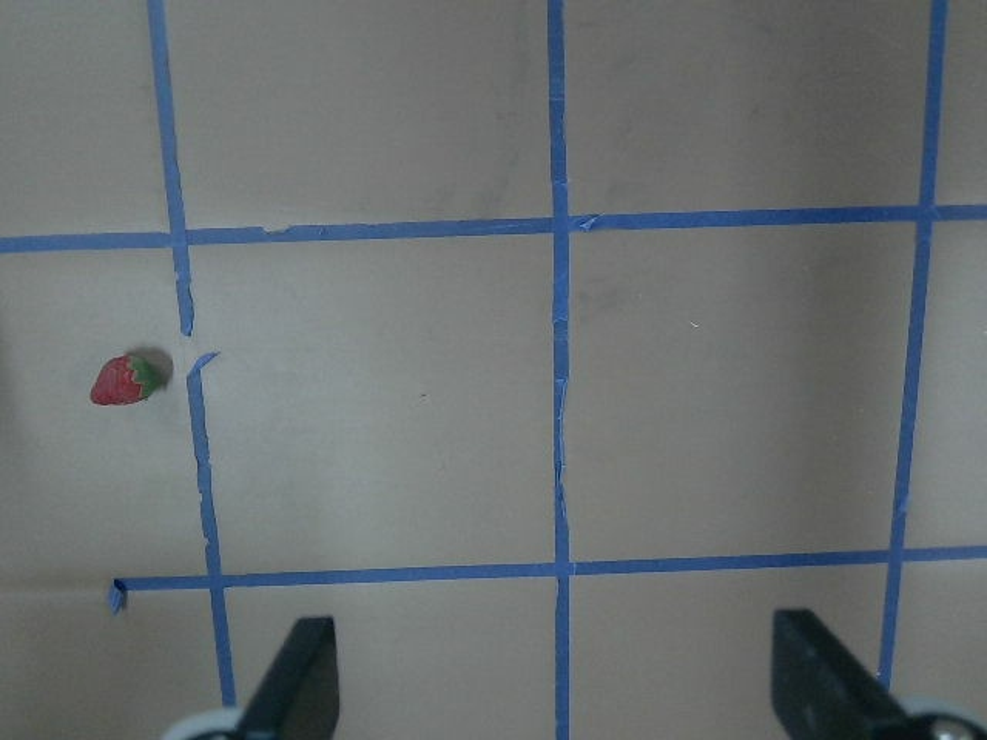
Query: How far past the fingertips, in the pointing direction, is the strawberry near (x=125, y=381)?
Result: 28.8 centimeters
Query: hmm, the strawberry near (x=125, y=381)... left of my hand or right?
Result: left
